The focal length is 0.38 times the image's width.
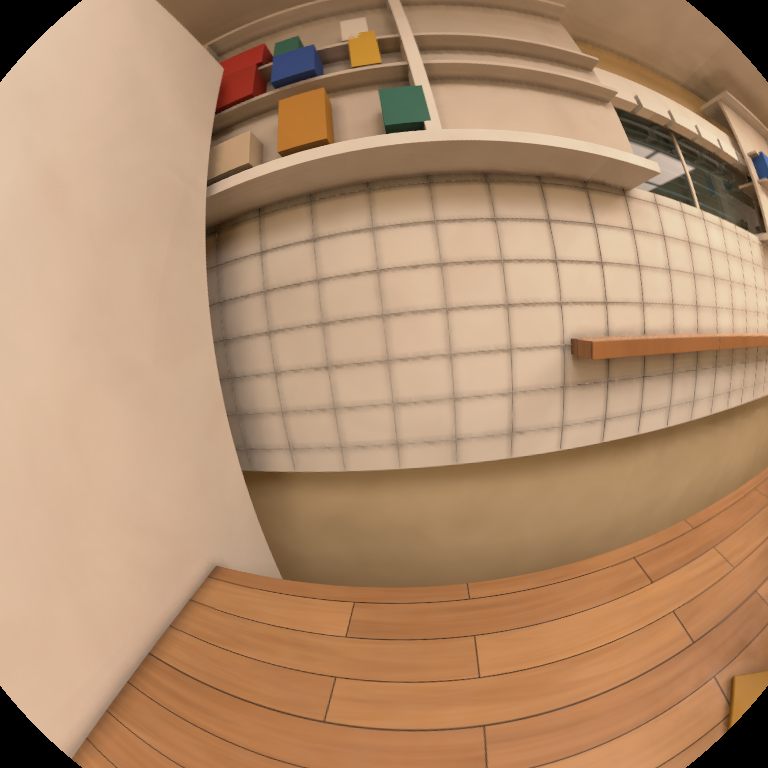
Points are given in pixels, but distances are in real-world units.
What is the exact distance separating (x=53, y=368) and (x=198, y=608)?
49.2 centimetres

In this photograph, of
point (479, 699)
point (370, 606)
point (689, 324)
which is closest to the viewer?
point (479, 699)

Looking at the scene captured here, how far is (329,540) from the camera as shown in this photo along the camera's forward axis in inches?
46.83

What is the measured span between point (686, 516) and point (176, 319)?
254.5 centimetres

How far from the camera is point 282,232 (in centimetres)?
79.8

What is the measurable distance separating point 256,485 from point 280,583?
0.788m

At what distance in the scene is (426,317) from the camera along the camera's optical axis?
31.90 inches

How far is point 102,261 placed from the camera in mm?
295

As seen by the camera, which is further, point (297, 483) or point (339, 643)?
point (297, 483)

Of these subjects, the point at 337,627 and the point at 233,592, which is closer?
the point at 337,627

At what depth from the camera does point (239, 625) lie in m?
0.352

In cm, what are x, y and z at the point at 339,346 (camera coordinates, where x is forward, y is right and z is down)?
(85.3, -13.1, -11.0)

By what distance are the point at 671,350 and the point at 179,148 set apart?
4.838 feet

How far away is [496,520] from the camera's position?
1085 millimetres

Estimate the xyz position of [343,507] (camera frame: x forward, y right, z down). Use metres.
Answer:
(1.140, -0.168, 0.512)

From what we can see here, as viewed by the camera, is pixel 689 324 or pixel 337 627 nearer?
pixel 337 627

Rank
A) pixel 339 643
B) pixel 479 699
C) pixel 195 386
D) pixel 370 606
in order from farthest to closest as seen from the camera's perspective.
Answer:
pixel 195 386, pixel 370 606, pixel 339 643, pixel 479 699

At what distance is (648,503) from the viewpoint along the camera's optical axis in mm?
999

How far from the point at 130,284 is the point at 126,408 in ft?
0.722

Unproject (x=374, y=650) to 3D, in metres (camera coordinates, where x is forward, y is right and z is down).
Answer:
(0.319, -0.014, 0.406)

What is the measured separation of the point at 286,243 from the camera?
2.638ft

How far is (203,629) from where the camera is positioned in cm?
32.5

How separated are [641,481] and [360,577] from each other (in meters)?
1.461
